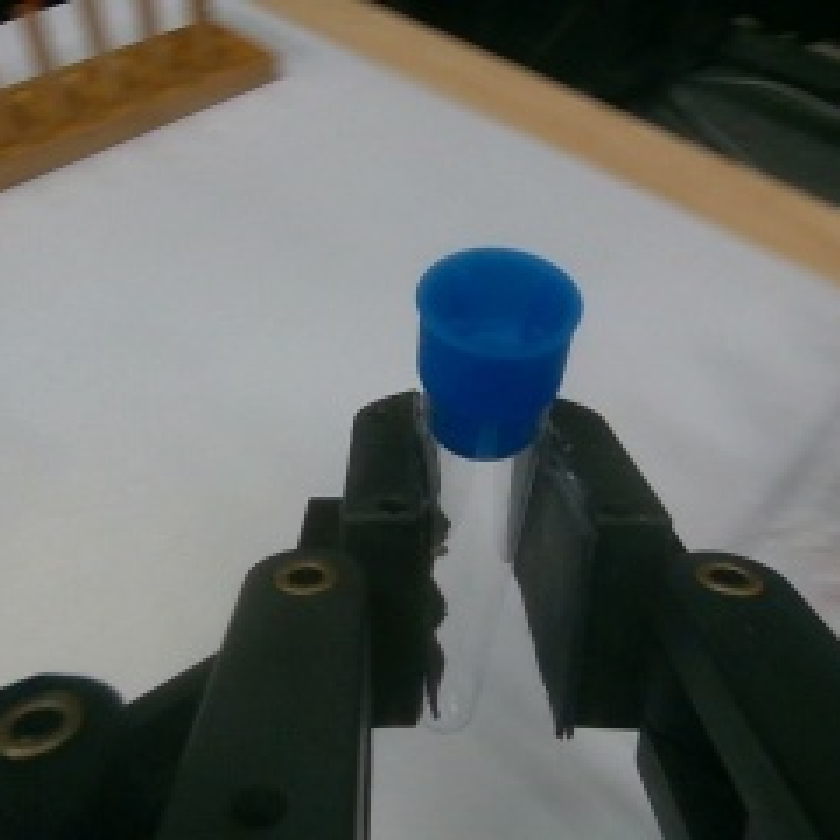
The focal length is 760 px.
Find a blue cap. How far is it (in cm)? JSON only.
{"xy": [498, 302], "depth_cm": 7.5}
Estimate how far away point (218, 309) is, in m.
0.328
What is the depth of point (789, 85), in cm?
178.6
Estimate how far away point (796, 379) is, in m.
0.311
